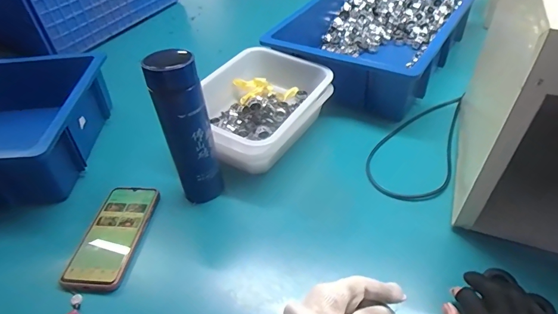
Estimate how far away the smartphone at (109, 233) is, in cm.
53.5
